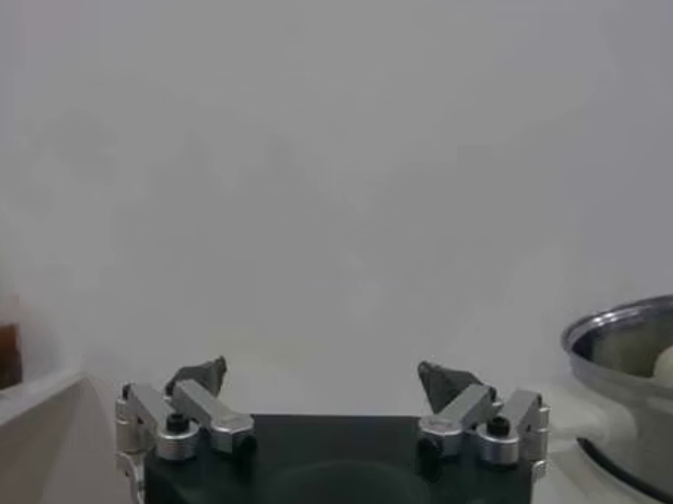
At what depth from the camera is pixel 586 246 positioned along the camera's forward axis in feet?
2.20

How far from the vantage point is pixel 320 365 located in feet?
2.28

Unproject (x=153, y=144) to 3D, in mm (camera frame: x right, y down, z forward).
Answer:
(-260, -152, 671)

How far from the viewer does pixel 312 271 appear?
683 millimetres

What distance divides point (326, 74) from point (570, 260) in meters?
0.41

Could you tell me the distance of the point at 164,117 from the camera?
668 millimetres

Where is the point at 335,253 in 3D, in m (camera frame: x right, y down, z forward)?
(-0.004, 0.002, 0.680)

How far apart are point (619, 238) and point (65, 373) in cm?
79.4

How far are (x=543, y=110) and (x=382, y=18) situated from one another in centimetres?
24.6

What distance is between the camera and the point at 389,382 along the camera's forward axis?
0.69m

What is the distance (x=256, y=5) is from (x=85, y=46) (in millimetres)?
251

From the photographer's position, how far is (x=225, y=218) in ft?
2.23

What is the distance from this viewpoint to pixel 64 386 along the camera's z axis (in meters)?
0.65

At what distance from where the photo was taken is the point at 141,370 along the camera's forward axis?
2.301ft

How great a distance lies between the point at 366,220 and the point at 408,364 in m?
0.21

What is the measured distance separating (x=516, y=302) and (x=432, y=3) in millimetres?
416

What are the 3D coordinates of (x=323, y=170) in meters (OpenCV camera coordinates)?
(-0.020, -0.112, 0.670)

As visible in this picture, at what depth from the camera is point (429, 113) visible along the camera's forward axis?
0.66 m
